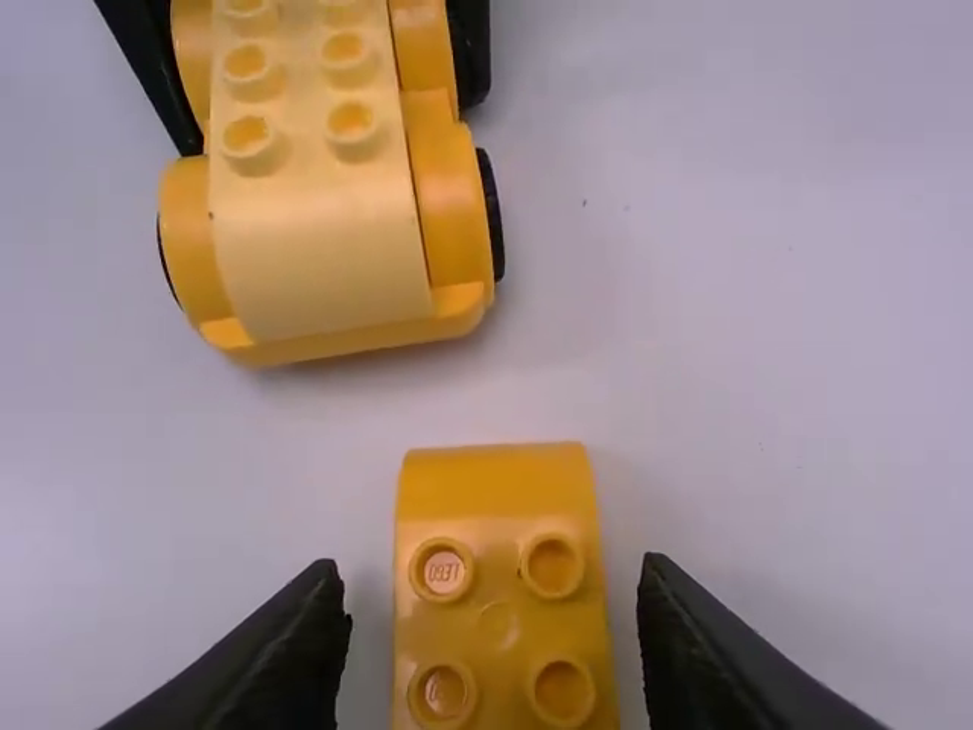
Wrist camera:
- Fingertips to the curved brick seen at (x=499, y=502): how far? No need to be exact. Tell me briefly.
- Approximately 16mm.
